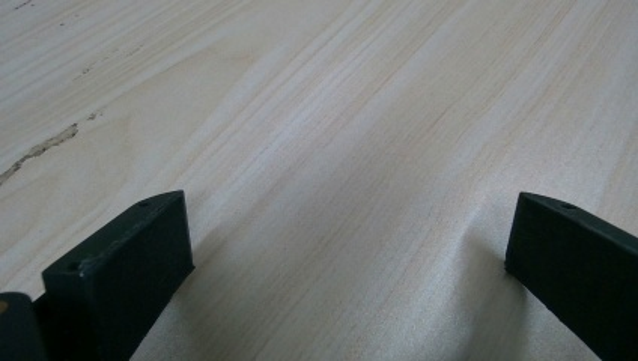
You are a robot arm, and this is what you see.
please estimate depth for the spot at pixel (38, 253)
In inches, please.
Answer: 3.9 inches
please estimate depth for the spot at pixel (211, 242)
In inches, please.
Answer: 3.9 inches
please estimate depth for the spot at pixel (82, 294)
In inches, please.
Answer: 2.1 inches
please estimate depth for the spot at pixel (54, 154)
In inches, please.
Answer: 4.5 inches
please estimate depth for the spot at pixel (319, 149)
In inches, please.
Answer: 4.5 inches
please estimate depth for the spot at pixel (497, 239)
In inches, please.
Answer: 3.9 inches
